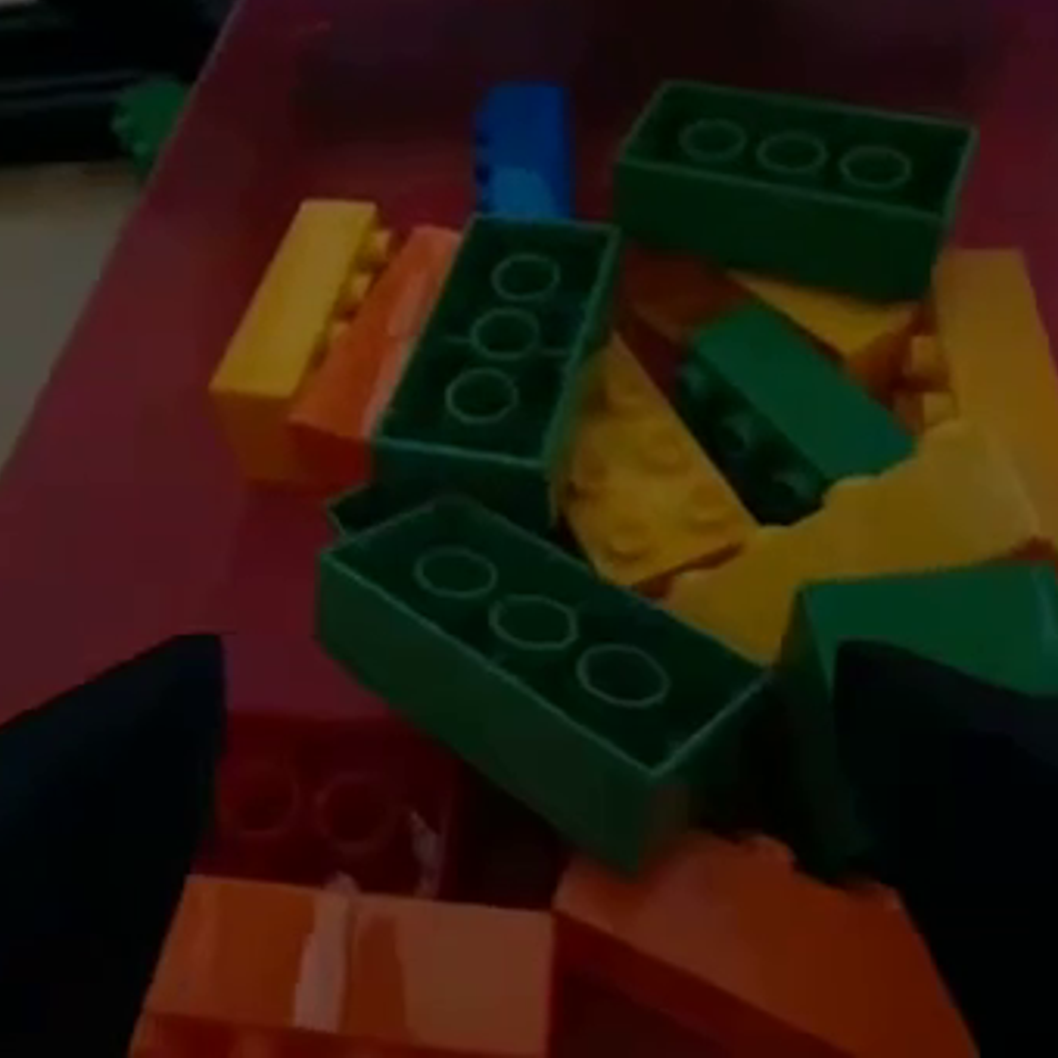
Sliding the red tray at (x=132, y=549) over to the green brick at (x=795, y=188) would move it in the image in this vertical direction: up.
In this photo, the way the green brick at (x=795, y=188) must go, left or right, to reach the red tray at (x=132, y=549) is left.
